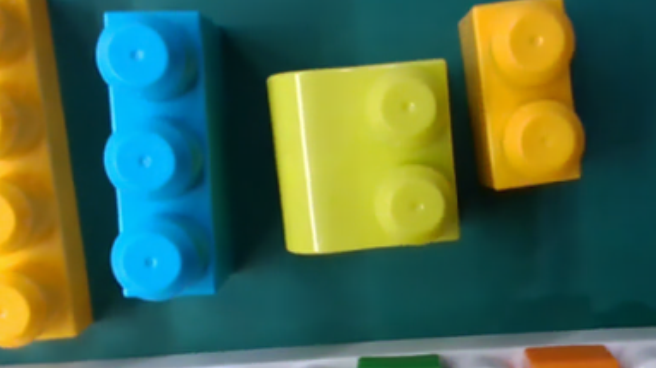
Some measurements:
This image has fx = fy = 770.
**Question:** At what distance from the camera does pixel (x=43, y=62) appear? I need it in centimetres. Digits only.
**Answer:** 29.6

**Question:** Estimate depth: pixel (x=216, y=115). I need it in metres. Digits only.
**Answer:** 0.286

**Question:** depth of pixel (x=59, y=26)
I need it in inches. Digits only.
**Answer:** 12.1

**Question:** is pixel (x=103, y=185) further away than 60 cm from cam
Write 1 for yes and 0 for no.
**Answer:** 0

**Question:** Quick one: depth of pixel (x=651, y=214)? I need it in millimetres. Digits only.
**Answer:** 304

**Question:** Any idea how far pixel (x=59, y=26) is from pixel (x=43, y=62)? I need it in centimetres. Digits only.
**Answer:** 1.9

